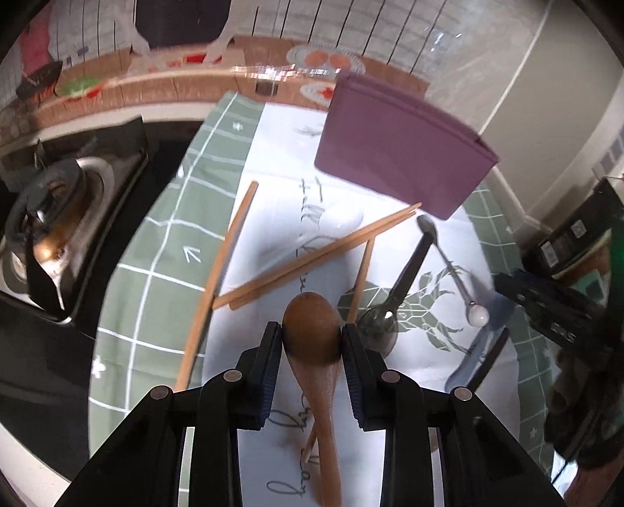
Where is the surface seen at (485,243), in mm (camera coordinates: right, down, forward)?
(236, -16, 277)

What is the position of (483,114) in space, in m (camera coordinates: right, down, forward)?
(0.319, -0.262, 0.324)

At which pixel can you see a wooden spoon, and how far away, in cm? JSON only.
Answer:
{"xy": [315, 353], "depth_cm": 10.9}

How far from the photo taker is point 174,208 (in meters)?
0.176

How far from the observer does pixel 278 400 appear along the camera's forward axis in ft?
0.427

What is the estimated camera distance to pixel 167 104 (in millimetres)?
295

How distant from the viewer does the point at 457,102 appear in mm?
317

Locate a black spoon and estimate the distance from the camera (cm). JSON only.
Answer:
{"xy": [393, 297], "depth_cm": 19.7}

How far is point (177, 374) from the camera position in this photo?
0.396 ft

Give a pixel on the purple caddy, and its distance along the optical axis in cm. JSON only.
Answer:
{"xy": [398, 153], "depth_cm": 22.1}

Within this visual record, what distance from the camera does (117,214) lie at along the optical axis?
17.2 cm

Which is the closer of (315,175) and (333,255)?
(333,255)

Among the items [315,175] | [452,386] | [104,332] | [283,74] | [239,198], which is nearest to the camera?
[104,332]

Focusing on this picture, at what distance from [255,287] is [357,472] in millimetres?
152

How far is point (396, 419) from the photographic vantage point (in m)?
0.055

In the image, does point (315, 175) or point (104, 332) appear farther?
point (315, 175)

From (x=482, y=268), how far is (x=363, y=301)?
0.180 meters

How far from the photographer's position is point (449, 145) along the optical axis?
198 millimetres

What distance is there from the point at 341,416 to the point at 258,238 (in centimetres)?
14.7

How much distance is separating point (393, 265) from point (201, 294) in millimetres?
163
